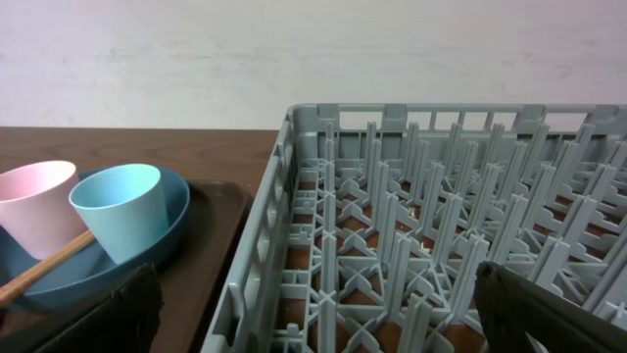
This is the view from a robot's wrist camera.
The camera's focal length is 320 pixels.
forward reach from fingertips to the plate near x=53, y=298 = 0.110 m.
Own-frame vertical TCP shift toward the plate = Down.
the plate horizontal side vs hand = Left.
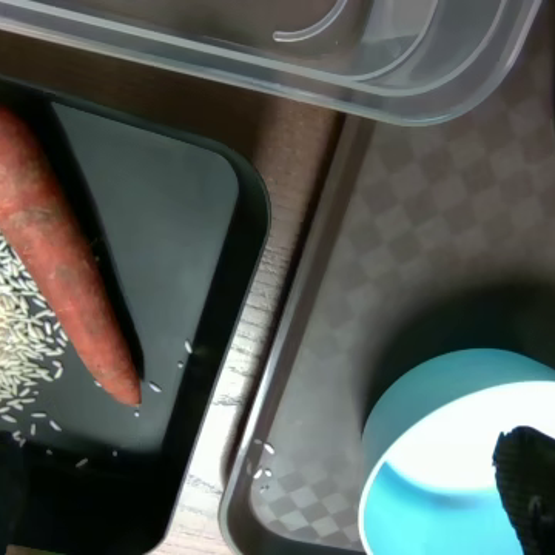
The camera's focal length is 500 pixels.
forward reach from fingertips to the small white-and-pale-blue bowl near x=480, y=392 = 0.073 m.
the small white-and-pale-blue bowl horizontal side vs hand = Right.
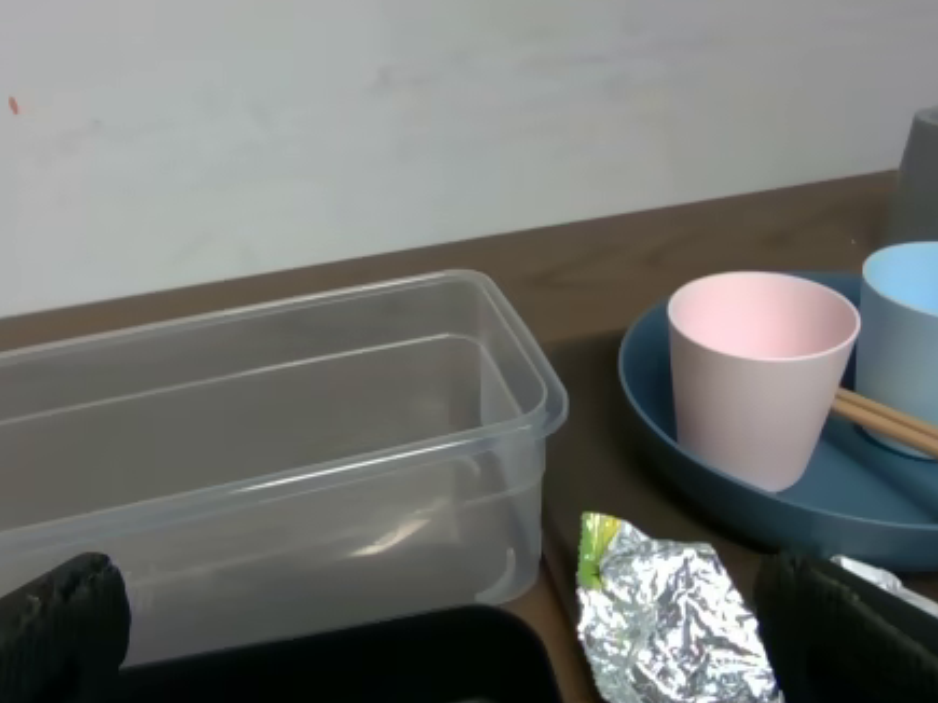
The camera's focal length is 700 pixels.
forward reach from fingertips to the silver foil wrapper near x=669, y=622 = 0.103 m.
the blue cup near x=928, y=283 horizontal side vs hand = Right.
